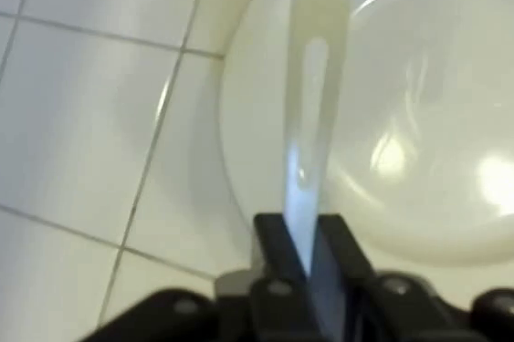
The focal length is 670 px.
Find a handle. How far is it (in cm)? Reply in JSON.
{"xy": [319, 8], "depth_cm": 17.3}
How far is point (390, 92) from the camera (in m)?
0.32
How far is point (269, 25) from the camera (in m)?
0.33
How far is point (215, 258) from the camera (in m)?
0.34
